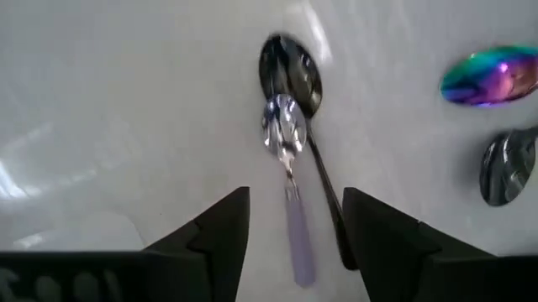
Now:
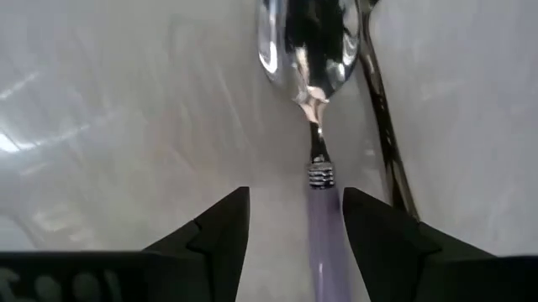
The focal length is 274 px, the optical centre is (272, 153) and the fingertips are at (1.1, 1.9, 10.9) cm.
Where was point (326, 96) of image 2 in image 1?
[294, 156]
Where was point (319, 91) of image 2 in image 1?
[291, 154]
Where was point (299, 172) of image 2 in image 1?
[282, 196]
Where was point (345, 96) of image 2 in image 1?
[304, 162]
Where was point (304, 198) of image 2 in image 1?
[283, 208]
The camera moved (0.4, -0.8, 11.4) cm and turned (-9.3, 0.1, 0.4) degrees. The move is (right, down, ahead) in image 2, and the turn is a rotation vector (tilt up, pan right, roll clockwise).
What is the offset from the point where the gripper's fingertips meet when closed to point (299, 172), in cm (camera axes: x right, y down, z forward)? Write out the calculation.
Same point in image 1: (282, 196)
Lens distortion: small, but there's too little parallax to triangulate reliably
Estimated depth ≈ 11.5 cm
Right of the camera = (x - centre x) · depth / focal length = (299 - 272) · 11.5 / 274 = 1.1 cm
Down from the camera = (y - centre y) · depth / focal length = (172 - 153) · 11.5 / 274 = 0.8 cm
From the fingertips = (right, down, depth) - fingertips = (1.1, 0.8, 11.5) - (1.1, 1.9, 10.9) = (0.0, -1.1, 0.6) cm
Between the fingers? maybe
